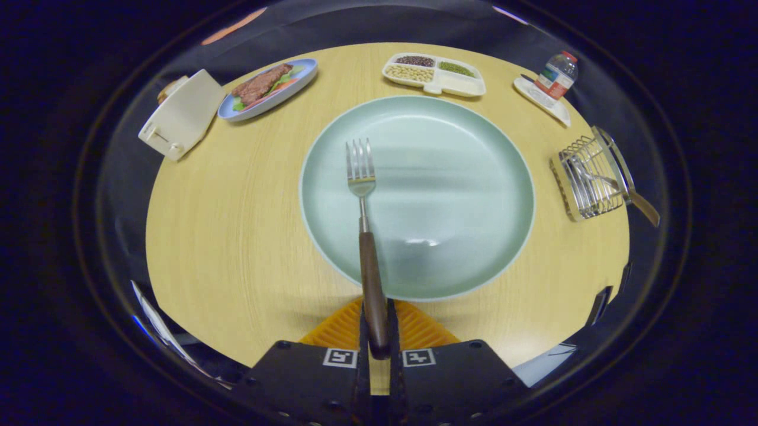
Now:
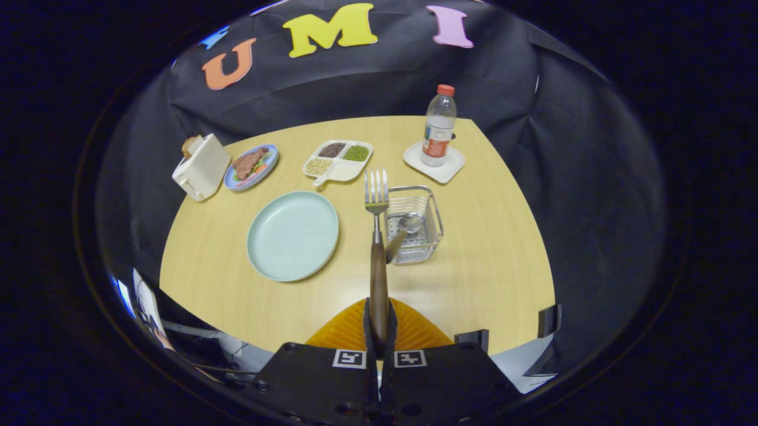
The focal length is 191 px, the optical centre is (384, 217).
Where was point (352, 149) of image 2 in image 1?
[447, 65]
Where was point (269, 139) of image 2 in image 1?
[286, 63]
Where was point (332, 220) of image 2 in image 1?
[498, 153]
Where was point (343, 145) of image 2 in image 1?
[430, 60]
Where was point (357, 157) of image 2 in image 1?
[464, 73]
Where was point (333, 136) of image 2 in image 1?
[397, 51]
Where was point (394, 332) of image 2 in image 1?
on the gripper
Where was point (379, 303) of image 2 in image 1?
on the gripper
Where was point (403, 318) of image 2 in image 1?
on the gripper
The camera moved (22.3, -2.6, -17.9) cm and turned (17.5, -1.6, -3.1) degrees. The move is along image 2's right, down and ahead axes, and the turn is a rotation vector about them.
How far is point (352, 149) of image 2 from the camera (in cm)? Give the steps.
Same point in image 1: (447, 65)
Lens distortion: too large to triangulate
Estimated depth ≈ 47.9 cm
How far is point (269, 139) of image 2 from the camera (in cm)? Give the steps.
Same point in image 1: (286, 63)
Lens distortion: too large to triangulate
Estimated depth ≈ 58.5 cm
